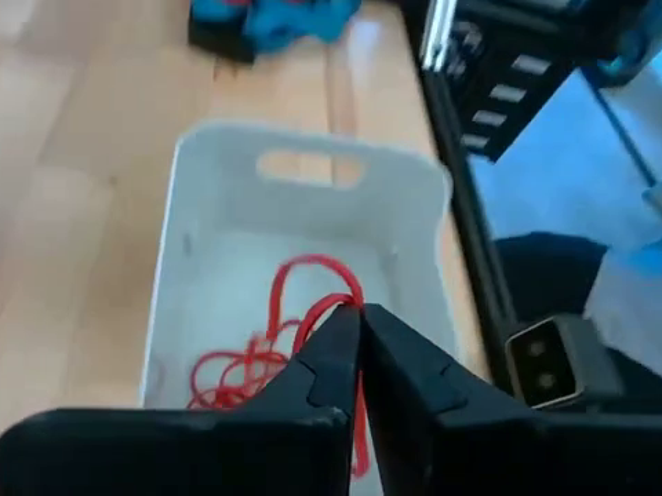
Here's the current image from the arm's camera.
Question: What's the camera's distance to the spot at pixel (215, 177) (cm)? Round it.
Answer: About 23 centimeters.

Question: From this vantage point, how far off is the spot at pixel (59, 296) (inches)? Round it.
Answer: Close to 9 inches.

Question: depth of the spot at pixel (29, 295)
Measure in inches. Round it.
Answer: Its depth is about 9 inches.

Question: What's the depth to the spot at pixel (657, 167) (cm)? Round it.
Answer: About 212 centimeters from the camera.

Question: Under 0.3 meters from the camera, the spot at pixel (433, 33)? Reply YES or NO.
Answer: NO

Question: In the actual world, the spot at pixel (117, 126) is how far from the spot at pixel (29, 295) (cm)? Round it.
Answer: About 13 centimeters.

